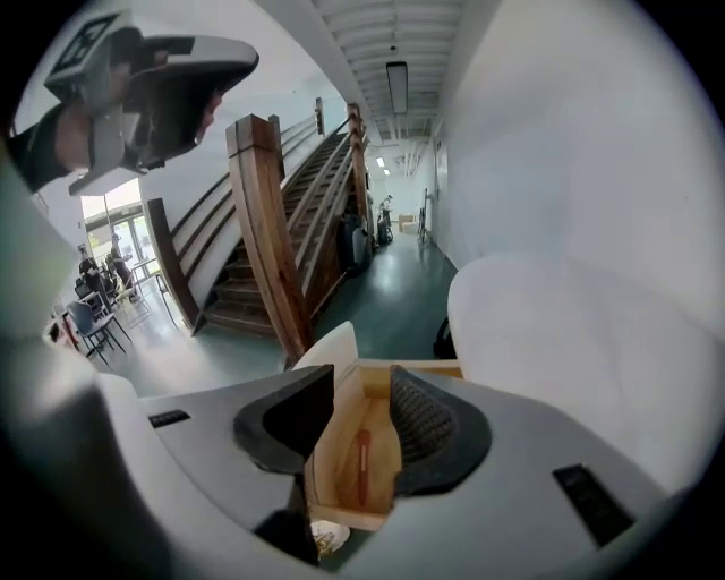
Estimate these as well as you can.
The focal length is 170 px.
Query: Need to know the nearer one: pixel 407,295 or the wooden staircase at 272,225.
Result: the wooden staircase at 272,225
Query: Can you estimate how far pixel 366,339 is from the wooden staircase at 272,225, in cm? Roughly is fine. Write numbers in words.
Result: one hundred two centimetres
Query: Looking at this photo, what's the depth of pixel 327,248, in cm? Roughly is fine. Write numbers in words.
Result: one hundred sixty-three centimetres
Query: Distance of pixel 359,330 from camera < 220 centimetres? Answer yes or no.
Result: yes
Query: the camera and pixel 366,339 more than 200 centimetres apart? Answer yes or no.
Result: no
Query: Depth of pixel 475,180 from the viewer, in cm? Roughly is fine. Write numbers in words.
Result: one hundred eighteen centimetres
